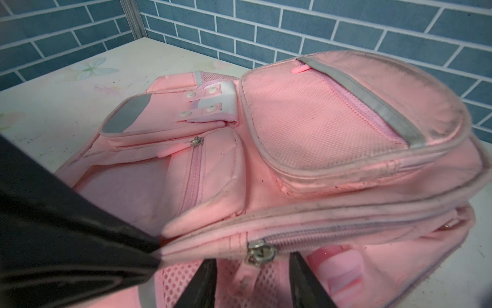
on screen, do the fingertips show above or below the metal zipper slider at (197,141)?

The fingertips appear below the metal zipper slider at (197,141) in the 2D image.

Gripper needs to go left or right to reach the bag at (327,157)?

Looks like right.

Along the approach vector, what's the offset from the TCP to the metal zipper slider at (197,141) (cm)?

Something like 8.3 centimetres.

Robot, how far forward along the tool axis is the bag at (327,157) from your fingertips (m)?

0.036 metres or so.

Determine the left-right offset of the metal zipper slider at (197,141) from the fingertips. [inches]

Roughly 1.8 inches to the left for the metal zipper slider at (197,141).

